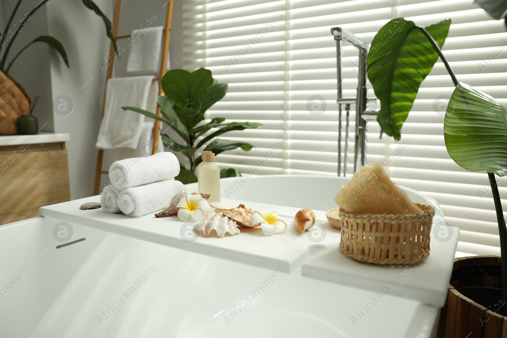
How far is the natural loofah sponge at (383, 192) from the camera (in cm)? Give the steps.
Edge pixels: (334, 200), (410, 200)
Physical size ~ 13.5 cm
Size in the image = 410 - 334 = 76 px
Focal length ~ 350 px
Distance from the camera = focal length * physical size / size in the image = 350 * 13.5 / 76 = 62.2 cm
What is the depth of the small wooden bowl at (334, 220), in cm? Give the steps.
Edge pixels: (335, 208), (339, 229)
Physical size ~ 5.1 cm
Size in the image = sqrt((339 - 335)**2 + (229 - 208)**2) = 21 px
Distance from the camera = focal length * physical size / size in the image = 350 * 5.1 / 21 = 85.0 cm
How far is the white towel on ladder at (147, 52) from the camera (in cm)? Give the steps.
Edge pixels: (145, 28), (145, 73)
Physical size ~ 27.7 cm
Size in the image = 73 - 28 = 45 px
Distance from the camera = focal length * physical size / size in the image = 350 * 27.7 / 45 = 215.4 cm
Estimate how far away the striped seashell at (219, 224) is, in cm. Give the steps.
Edge pixels: (193, 227), (240, 231)
Physical size ~ 10.2 cm
Size in the image = sqrt((240 - 193)**2 + (231 - 227)**2) = 47 px
Distance from the camera = focal length * physical size / size in the image = 350 * 10.2 / 47 = 76.0 cm
